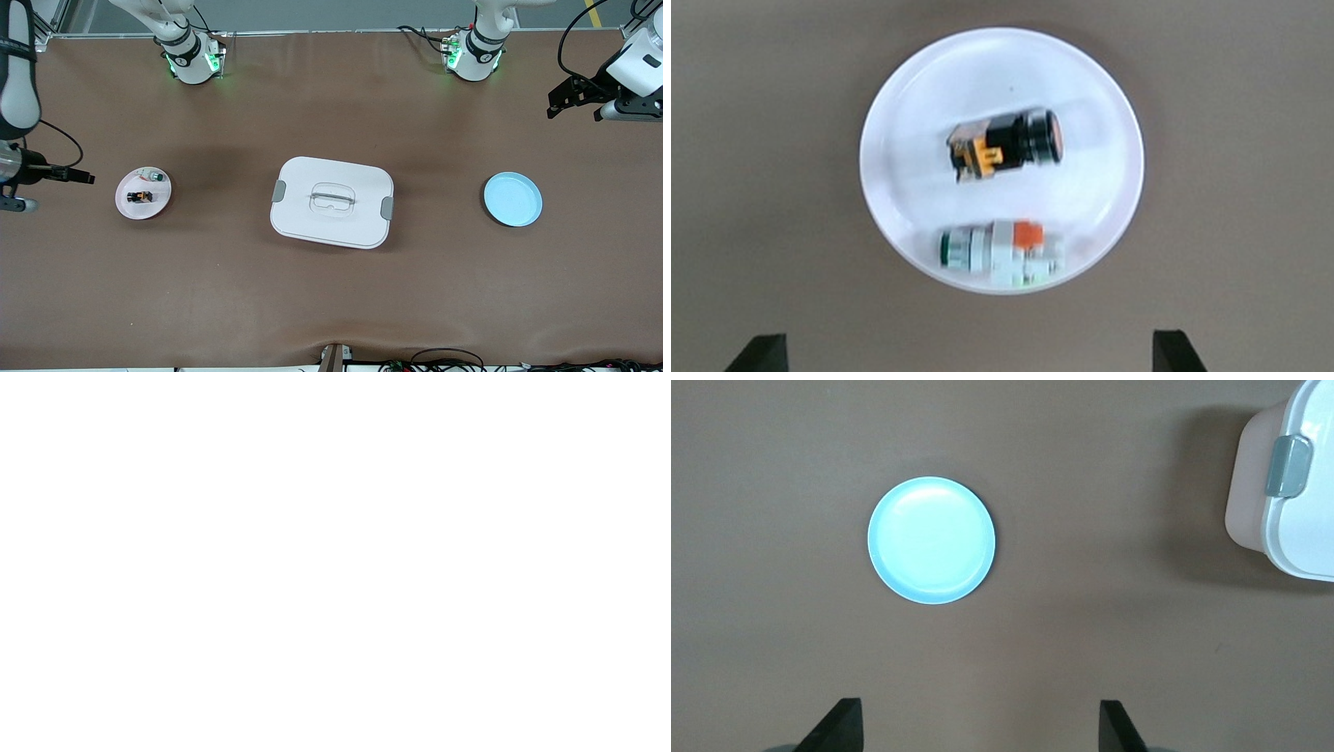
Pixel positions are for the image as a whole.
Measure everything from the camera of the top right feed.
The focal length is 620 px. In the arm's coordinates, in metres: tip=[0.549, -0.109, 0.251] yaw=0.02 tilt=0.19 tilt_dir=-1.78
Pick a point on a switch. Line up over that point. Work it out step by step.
Switch: at (1003, 145)
Going straight down, the gripper lands at: (1006, 95)
Gap right in the picture ~ 0.000 m
Gap up in the picture ~ -0.022 m
Picture right, in the arm's axes = (cos(yaw), sin(yaw)) = (cos(0.02), sin(0.02)) = (1.000, 0.020)
Picture up, in the arm's axes = (-sin(yaw), cos(yaw)) = (-0.020, 1.000)
Move = gap right * picture right + gap up * picture up = 0.000 * (1.000, 0.020) + (-0.022) * (-0.020, 1.000) = (0.000, -0.022) m
Goal = tip + move = (0.549, -0.109) + (0.000, -0.022) = (0.549, -0.131) m
Distance to move = sqrt(0.000**2 + (-0.022)**2) = 0.022 m
Lined up before moving (within 0.02 m)? 0.022 >= 0.02, so no
